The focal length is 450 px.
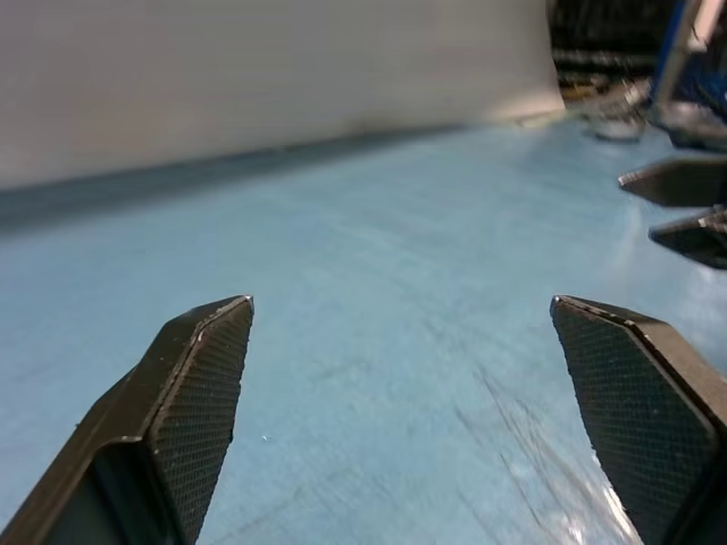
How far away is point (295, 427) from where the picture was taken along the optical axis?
21.9cm

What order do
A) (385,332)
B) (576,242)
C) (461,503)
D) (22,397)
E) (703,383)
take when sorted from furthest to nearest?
(576,242) → (385,332) → (22,397) → (461,503) → (703,383)

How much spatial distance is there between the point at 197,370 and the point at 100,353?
0.770ft

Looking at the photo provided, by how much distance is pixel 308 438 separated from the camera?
8.39 inches

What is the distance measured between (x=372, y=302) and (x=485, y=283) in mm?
106

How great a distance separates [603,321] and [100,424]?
0.09m

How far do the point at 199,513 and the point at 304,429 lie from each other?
5.83 inches

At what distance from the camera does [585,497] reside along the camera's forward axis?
19.1 cm

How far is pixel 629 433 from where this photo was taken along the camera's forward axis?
76 millimetres

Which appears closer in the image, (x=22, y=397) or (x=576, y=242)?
(x=22, y=397)

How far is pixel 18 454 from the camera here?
0.649 feet

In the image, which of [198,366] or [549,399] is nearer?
[198,366]

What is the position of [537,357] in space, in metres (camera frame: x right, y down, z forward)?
(0.110, 0.052, 0.285)

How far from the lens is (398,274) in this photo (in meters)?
0.38

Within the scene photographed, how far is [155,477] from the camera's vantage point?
0.204 ft

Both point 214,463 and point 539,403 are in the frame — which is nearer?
point 214,463

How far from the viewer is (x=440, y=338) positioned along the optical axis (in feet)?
0.97

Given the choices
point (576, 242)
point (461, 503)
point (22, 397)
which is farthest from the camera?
point (576, 242)

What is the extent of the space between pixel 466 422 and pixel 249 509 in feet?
0.37

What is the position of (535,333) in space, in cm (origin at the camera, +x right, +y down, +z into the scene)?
(11.9, 4.0, 31.0)

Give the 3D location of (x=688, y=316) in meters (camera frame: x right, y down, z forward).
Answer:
(0.253, 0.032, 0.345)

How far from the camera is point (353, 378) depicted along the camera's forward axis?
0.838ft

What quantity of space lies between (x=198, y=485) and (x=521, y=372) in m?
0.23
